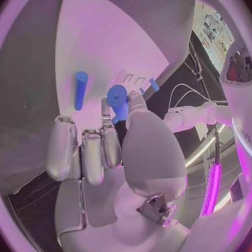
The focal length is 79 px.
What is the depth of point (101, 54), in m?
0.081
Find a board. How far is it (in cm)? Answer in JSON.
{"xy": [102, 34], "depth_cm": 6.0}
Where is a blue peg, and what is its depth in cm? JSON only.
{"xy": [80, 90], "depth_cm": 8.3}
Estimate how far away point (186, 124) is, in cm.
34.4
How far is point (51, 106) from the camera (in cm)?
8.6
